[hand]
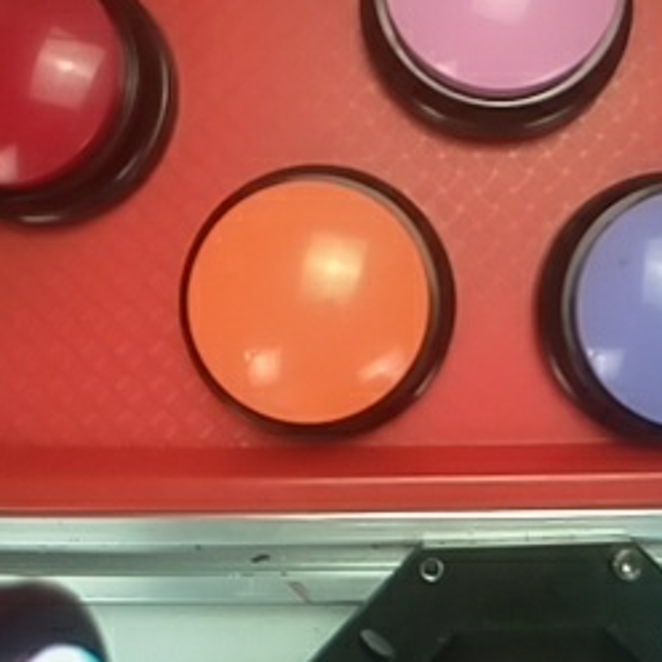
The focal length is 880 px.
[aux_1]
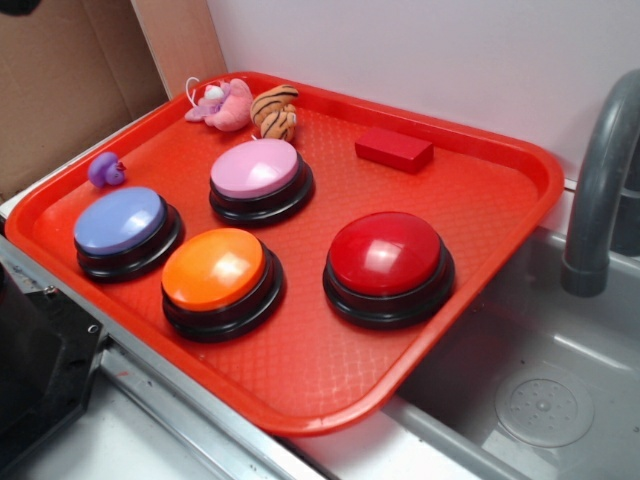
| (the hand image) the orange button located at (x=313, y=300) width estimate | 8.0 cm |
